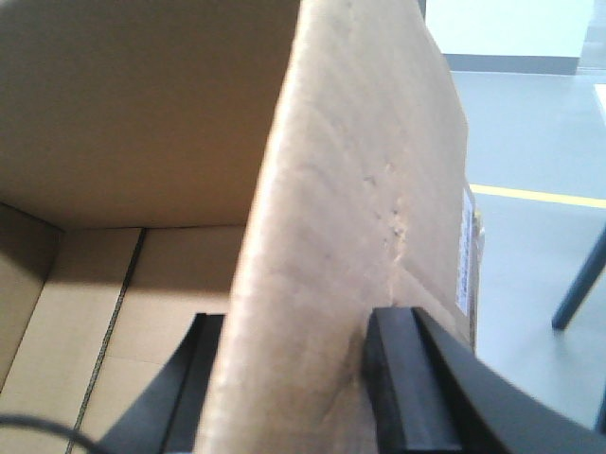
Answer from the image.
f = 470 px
Query: How far into the scene is the point at (111, 194), counting from the camera? Use a full sentence.
Result: The distance between the lens and the point at (111, 194) is 0.355 m.
Query: Depth estimate for the point at (153, 309), please. Use a full sentence.
Result: The distance from the camera to the point at (153, 309) is 0.377 m.
Query: Which is closer to where the photo was taken from, the point at (159, 301) or the point at (144, 119)? Use a full sentence.
Result: Between the point at (159, 301) and the point at (144, 119), the one more in the foreground is the point at (144, 119).
Query: Given the point at (22, 355) and the point at (301, 185), return the one farther from the camera. Use a full sentence.
Result: From the camera's viewpoint, the farther of the point at (22, 355) and the point at (301, 185) is the point at (22, 355).
Query: Determine the distance from the point at (144, 119) to the point at (153, 309). Use a full sentence.
Result: Measured point to point, the point at (144, 119) and the point at (153, 309) are 0.186 m apart.
Query: From this vantage point, how far off is the point at (323, 438)? Use a full sentence.
Result: In camera coordinates, the point at (323, 438) has a depth of 0.093 m.
Query: I'd like to know the distance between the point at (159, 301) and the point at (22, 355). Use a full sentence.
Result: The distance from the point at (159, 301) to the point at (22, 355) is 0.131 m.
Query: Measure how far the point at (323, 438) and the point at (301, 185) are from each other. Use a full sentence.
Result: Going straight from the point at (323, 438) to the point at (301, 185) covers 0.051 m.
